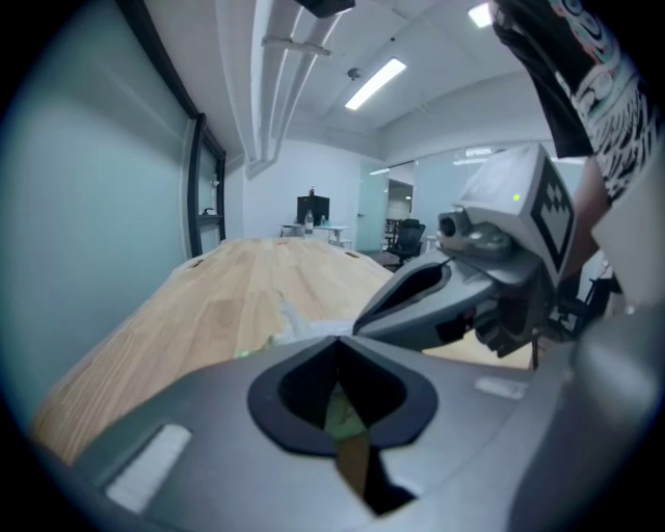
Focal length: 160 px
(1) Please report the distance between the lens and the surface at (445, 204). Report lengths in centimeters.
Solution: 257.3
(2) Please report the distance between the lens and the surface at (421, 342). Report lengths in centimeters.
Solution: 8.5
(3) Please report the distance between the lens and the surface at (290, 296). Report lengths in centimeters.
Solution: 33.5
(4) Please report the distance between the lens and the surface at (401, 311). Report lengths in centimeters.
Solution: 9.8
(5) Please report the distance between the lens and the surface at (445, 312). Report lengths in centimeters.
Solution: 7.4
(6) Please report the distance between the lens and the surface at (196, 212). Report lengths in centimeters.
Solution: 97.9
